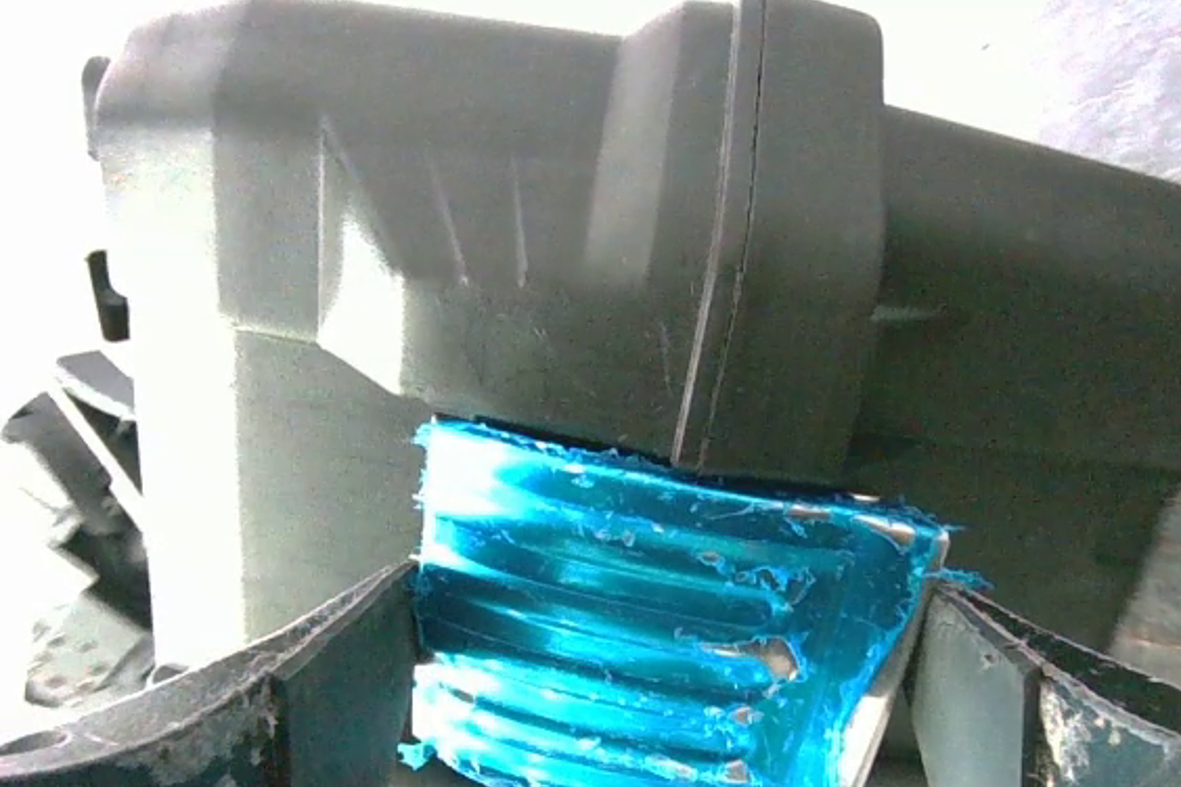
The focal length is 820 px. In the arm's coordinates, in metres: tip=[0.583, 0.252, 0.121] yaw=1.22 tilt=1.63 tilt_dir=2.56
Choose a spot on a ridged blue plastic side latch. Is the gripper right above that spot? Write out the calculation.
Ridged blue plastic side latch: pixel (650, 637)
Going straight down, the gripper lands at: (1167, 669)
Error right in the image ~ 0.004 m
Error up in the image ~ -0.017 m (measured in the arm's xy plane; from this camera angle, the point appears above the landing spot)
Image right, in the arm's axes = (cos(yaw), sin(yaw)) = (cos(1.22), sin(1.22)) = (0.344, 0.939)
Image up, in the arm's axes = (-sin(yaw), cos(yaw)) = (-0.939, 0.344)
Move = error right * image right + error up * image up = 0.004 * (0.344, 0.939) + (-0.017) * (-0.939, 0.344) = (0.017, -0.002) m
New position = tip + move = (0.583, 0.252) + (0.017, -0.002) = (0.600, 0.250) m
Length of the move = sqrt(0.017**2 + (-0.002)**2) = 0.017 m
Lined up (within 0.02 m)? 0.017 < 0.02, so yes
